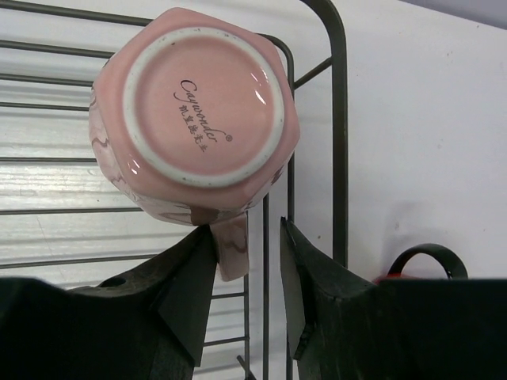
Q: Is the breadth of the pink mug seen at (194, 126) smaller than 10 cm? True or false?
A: true
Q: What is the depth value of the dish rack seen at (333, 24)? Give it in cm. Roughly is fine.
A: 13 cm, roughly.
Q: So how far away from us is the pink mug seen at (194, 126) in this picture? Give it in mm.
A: Maybe 88 mm.
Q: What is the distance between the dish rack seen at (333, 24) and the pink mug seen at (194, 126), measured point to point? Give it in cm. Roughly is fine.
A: About 8 cm, straight-line.
